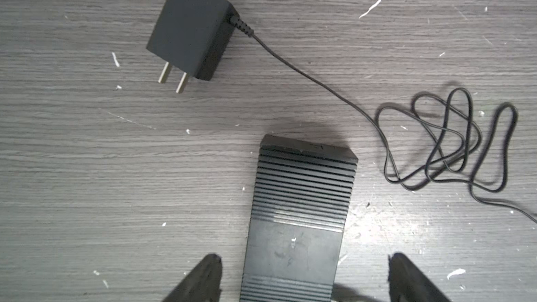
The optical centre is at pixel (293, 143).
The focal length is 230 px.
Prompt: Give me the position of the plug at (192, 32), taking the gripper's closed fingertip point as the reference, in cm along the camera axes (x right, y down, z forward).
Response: -6.6, -11.0, 4.6

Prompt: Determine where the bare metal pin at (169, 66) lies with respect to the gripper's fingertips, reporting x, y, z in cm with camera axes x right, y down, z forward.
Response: -8.7, -9.5, 5.8

